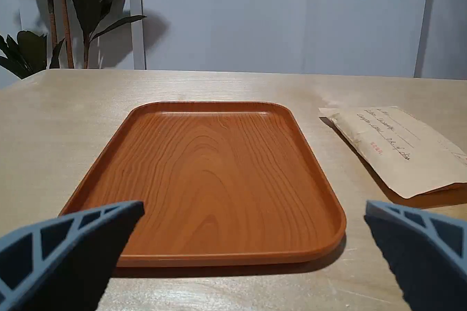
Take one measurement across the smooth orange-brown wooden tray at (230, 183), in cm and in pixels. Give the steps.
Real span ≈ 17.3 cm
Opposite edges: (78, 186), (327, 181)
Span in pixels = √((327 − 78)² + (186 − 181)²) = 249 px
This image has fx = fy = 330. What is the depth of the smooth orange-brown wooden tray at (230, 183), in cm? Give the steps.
Depth = focal length × real span ÷ span in pixels = 330 × 17.3 ÷ 249 = 22.9 cm
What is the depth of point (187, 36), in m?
1.62
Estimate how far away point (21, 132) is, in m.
0.32
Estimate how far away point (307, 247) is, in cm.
18.6
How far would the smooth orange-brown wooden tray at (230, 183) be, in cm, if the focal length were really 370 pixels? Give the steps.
Depth = focal length × real span ÷ span in pixels = 370 × 17.3 ÷ 249 = 25.7 cm
